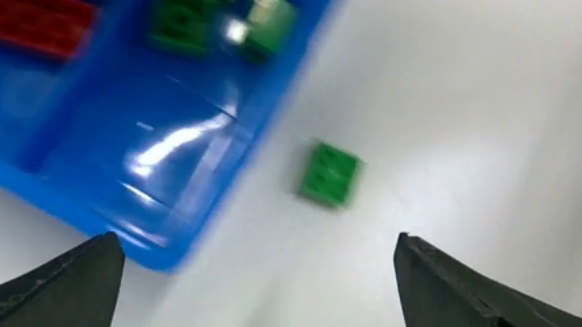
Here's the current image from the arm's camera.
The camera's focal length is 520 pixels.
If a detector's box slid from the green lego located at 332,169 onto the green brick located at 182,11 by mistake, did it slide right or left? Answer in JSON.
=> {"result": "left"}
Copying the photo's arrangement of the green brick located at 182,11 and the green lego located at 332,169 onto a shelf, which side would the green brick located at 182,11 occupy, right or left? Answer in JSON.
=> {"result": "left"}
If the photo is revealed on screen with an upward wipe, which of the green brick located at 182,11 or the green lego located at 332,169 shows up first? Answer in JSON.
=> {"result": "the green lego"}
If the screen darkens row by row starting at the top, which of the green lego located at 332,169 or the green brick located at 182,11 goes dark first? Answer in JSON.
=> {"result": "the green brick"}
